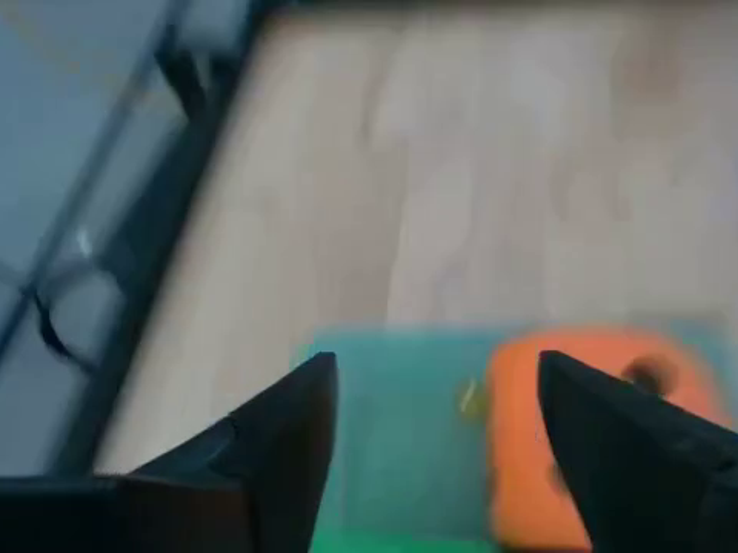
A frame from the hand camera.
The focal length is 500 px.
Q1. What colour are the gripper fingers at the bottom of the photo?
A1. Black

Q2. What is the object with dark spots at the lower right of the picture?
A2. An orange die

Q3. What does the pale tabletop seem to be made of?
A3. Wood

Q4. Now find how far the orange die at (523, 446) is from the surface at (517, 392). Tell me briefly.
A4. Around 1.8 cm, point to point.

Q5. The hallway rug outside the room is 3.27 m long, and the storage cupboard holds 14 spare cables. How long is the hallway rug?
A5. The hallway rug is 3.27 m long.

